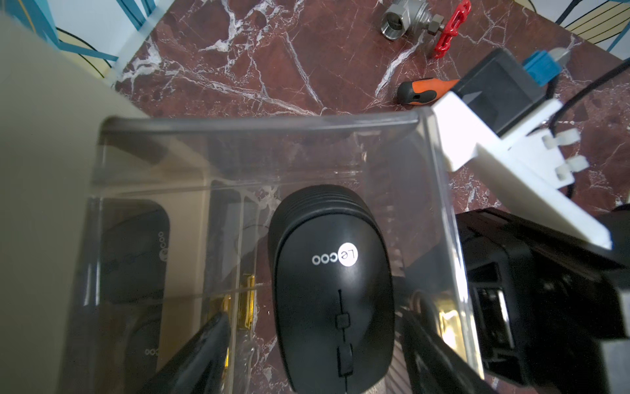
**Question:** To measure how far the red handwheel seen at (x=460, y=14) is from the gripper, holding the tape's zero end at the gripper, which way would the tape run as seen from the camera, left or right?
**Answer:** right

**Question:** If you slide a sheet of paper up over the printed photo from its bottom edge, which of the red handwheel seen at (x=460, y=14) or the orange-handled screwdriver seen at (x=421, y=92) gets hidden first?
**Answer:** the orange-handled screwdriver

